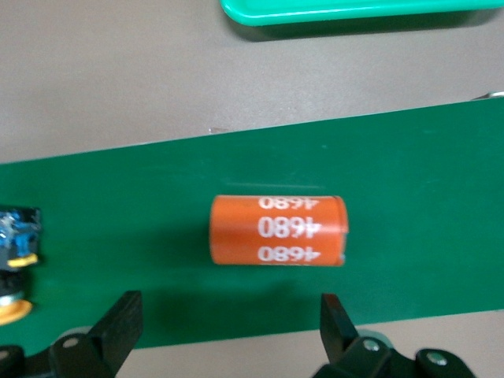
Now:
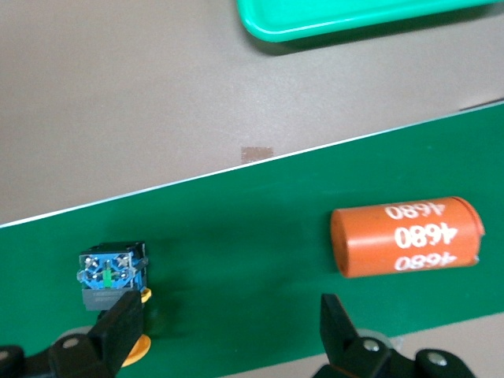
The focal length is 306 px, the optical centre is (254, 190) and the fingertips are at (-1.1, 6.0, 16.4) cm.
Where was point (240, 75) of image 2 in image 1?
[217, 56]
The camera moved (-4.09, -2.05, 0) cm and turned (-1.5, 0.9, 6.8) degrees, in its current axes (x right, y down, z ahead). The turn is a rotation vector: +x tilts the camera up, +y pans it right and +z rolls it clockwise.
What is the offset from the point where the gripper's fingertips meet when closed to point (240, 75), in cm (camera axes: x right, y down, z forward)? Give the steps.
Same point in image 1: (217, 56)
Lens distortion: small
Without the rotation = (217, 56) rotated by (1.5, -0.9, -6.8) degrees = (195, 52)
Shift in x = 195 - 240 = -45 px
Pixels from centre = 195 - 254 = -59 px
Depth = (focal length * move right - pixels from centre * move ahead) / shift = (306 * (-4.09) - (-59) * 0) / (-45) = (-1251.54 - 0) / (-45) = -1251.54 / (-45) = 27.8 cm
Right of the camera = (x - centre x) * depth / focal length = (240 - 254) * 27.8 / 306 = -1.3 cm
Down from the camera = (y - centre y) * depth / focal length = (75 - 190) * 27.8 / 306 = -10.4 cm
Offset = (right, down, depth) - fingertips = (-1.3, -10.4, 27.8) - (-1.1, 6.0, 16.4) = (-0.2, -16.4, 11.4) cm
Would the fingertips close on that exact spot? no
